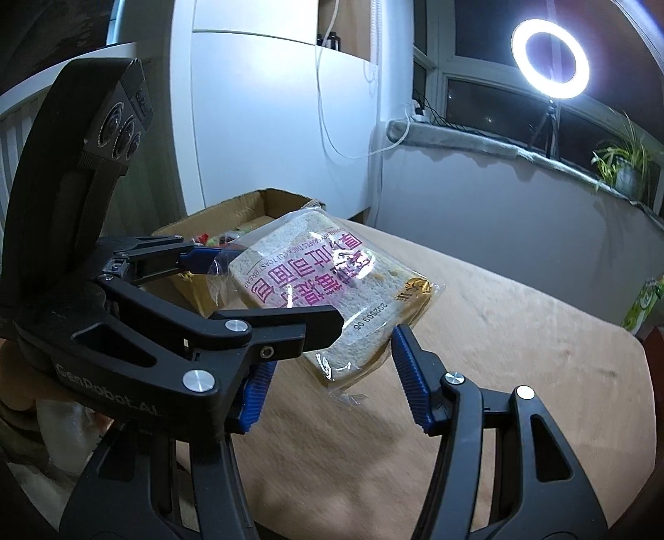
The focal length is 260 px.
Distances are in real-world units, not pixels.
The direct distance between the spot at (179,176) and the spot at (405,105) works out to 90 centimeters.
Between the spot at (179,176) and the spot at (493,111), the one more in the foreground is the spot at (179,176).
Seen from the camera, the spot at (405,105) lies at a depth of 86 centimeters.
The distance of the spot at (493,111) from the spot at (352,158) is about 104 centimeters.
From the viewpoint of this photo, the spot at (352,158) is 73 centimeters away.
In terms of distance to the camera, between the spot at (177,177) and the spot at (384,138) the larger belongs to the spot at (384,138).
